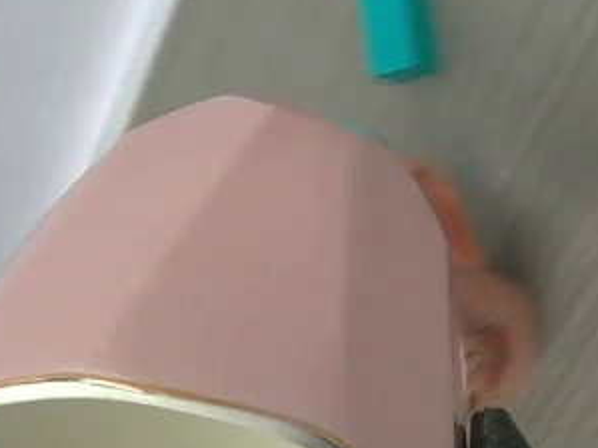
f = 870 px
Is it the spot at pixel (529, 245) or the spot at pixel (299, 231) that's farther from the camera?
the spot at pixel (529, 245)
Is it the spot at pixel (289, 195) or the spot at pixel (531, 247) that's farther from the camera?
the spot at pixel (531, 247)
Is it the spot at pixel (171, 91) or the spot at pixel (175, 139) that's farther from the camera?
the spot at pixel (171, 91)
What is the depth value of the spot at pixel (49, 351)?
9.7 cm
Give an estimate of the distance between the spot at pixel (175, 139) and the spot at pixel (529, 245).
27.5 cm
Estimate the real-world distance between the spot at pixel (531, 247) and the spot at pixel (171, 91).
24.2 cm
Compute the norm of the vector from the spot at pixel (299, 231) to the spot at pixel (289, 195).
0.9 cm
